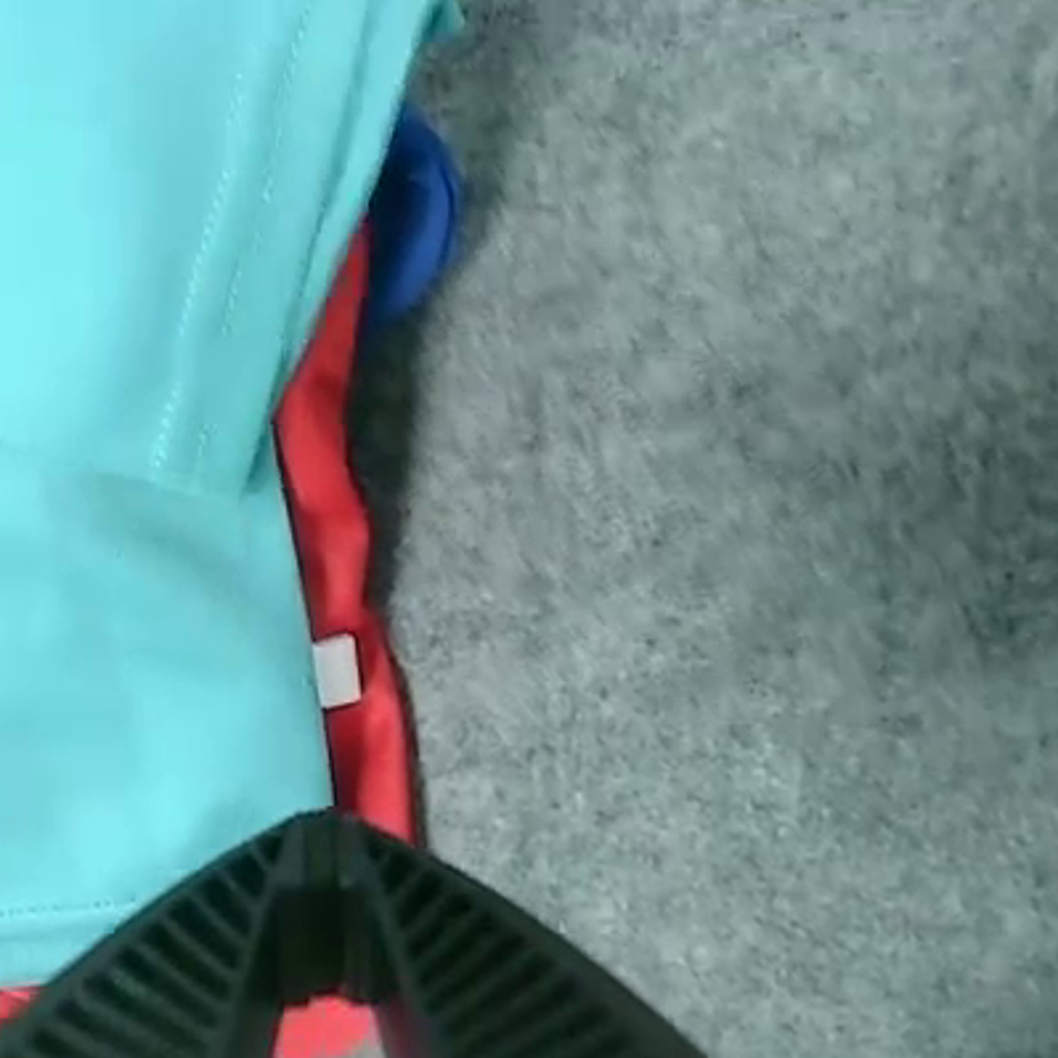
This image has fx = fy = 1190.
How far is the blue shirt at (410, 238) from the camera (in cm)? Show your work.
Actual size ≈ 3.8 cm
Opposite edges: (403, 317), (422, 116)
Size in the image = √((422 − 403)² + (317 − 116)²) = 202 px
Distance from the camera = focal length × actual size / size in the image = 1190 × 3.8 / 202 = 22.4 cm
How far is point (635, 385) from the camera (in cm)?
24.5
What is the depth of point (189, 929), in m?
0.11
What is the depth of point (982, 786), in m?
0.22
